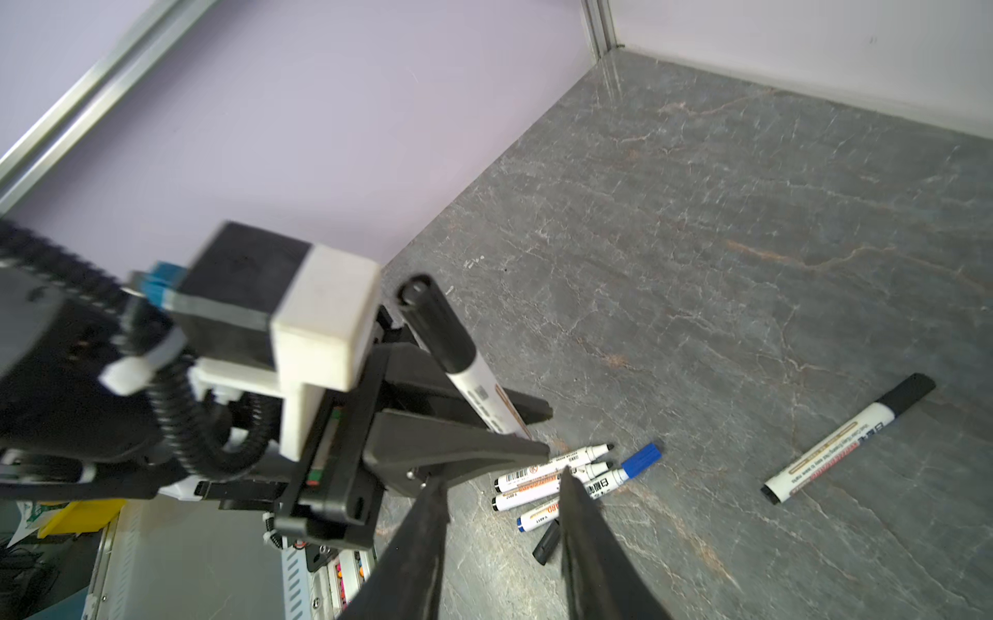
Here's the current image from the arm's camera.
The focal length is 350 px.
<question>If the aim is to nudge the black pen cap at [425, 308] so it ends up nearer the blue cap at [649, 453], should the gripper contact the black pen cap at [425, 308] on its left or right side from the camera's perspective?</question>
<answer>Left.</answer>
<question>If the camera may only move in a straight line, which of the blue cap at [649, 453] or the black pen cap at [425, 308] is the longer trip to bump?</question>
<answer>The blue cap.</answer>
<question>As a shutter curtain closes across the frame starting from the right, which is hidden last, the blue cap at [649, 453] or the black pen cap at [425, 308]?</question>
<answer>The black pen cap.</answer>
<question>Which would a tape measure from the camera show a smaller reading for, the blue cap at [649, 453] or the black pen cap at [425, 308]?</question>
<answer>The black pen cap.</answer>
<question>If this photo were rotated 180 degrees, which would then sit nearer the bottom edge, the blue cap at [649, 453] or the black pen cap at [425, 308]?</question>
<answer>The black pen cap.</answer>
